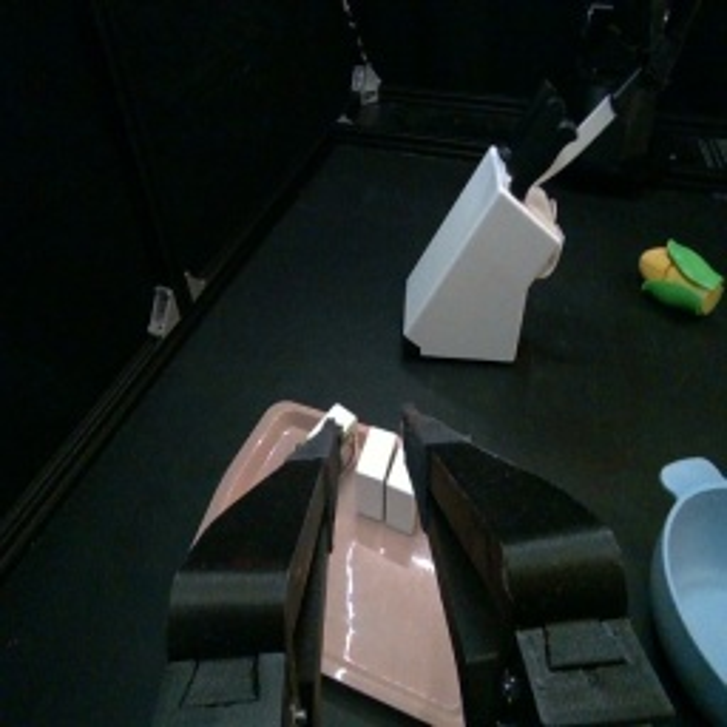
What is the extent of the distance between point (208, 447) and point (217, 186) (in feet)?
0.845

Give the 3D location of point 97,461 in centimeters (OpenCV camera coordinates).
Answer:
(-24.7, 6.6, 40.9)

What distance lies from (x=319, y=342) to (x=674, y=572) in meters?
0.353

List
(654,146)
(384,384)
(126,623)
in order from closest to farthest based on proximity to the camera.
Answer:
(126,623) → (384,384) → (654,146)

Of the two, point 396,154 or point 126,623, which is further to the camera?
point 396,154

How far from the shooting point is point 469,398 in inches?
17.49

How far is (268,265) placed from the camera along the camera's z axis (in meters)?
0.582

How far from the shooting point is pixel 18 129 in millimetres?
328

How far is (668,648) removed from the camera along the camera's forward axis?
270mm

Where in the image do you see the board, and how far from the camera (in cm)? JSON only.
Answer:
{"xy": [381, 606], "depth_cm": 32.9}

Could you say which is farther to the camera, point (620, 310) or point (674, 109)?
point (674, 109)

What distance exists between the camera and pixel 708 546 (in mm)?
316

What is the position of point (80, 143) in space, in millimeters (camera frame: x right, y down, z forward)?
(-241, -142, 373)

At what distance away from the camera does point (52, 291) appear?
368 mm

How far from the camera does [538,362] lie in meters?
0.472

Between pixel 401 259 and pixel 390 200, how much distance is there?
12.4 centimetres

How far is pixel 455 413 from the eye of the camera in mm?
434

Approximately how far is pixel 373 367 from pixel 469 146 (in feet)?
1.416
